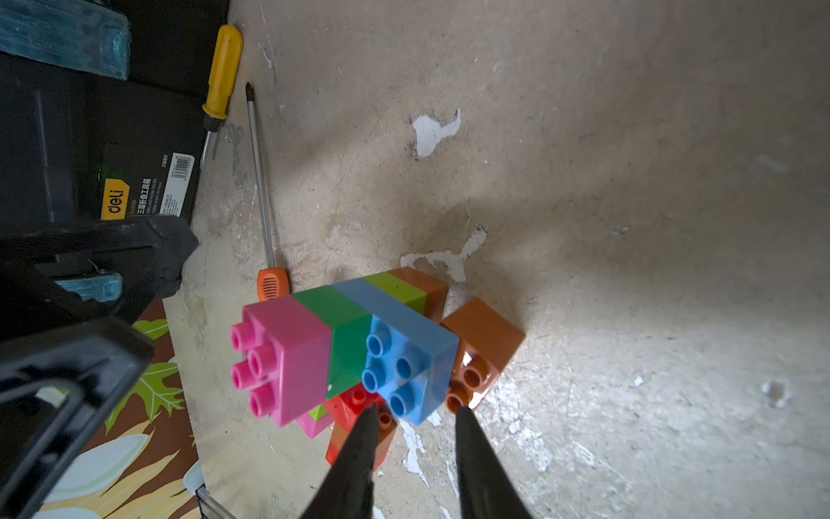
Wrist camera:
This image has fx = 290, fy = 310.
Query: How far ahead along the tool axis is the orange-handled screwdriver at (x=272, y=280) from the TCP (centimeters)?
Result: about 14.9 centimeters
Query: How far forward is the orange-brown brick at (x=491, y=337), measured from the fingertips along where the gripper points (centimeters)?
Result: about 4.1 centimeters
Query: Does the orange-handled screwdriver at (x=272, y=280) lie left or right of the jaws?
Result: left
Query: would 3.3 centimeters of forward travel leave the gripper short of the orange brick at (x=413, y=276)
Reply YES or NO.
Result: YES
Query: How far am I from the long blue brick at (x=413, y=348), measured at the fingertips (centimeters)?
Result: about 2.4 centimeters
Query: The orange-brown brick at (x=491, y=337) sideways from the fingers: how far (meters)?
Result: 0.035 meters to the right
